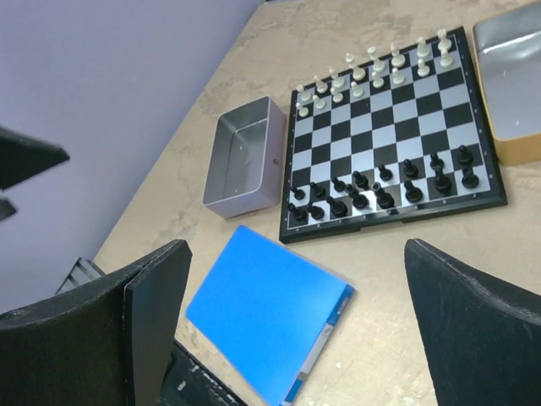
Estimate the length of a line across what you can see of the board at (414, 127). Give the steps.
Actual size ≈ 27.9 cm
Edge pixels: (286, 151), (485, 115)
Size in pixels = sqrt((485 - 286)^2 + (151 - 115)^2) = 202 px
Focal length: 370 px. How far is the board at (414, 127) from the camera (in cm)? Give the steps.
Distance from the camera = focal length * actual size / size in pixels = 370 * 27.9 / 202 = 51.1 cm
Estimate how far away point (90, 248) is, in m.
0.77
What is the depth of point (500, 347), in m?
0.08
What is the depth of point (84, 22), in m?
0.66
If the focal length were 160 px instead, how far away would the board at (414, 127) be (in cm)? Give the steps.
Distance from the camera = focal length * actual size / size in pixels = 160 * 27.9 / 202 = 22.1 cm
